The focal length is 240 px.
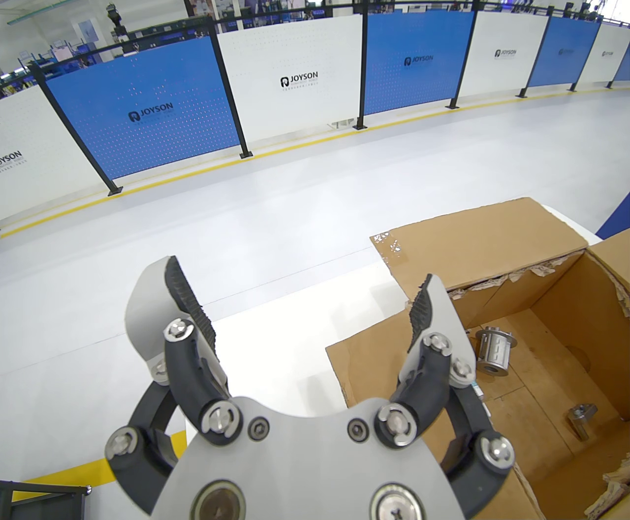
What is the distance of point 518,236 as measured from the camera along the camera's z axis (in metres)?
0.331

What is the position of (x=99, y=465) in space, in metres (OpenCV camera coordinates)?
(-0.880, 0.850, 0.903)

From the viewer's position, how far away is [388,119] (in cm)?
295.2

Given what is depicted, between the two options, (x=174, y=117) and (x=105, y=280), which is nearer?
(x=105, y=280)

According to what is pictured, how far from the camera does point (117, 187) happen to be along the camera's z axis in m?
2.427

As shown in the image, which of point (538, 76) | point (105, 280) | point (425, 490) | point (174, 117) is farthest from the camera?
point (538, 76)

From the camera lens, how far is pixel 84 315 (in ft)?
4.643

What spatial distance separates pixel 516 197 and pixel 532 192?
18.1 cm

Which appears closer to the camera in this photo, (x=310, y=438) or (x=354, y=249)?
(x=310, y=438)

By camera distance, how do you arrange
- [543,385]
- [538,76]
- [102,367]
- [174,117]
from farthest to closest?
[538,76] → [174,117] → [102,367] → [543,385]

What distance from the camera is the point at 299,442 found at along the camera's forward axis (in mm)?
72

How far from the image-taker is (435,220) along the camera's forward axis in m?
0.365

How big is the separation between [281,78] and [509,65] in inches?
125.09

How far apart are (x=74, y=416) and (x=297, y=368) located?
1.386 m

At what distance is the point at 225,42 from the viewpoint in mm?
1959

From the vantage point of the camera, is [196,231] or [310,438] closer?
[310,438]

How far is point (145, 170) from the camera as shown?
2.446m

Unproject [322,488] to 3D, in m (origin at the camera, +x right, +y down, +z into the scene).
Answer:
(0.005, 0.063, 0.063)

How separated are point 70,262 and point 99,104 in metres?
1.418

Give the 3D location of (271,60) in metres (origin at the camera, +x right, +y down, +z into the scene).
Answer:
(-0.327, -1.947, 2.160)

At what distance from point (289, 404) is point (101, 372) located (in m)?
1.368

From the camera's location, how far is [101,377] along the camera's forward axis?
45.16 inches

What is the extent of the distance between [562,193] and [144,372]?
3.118 m
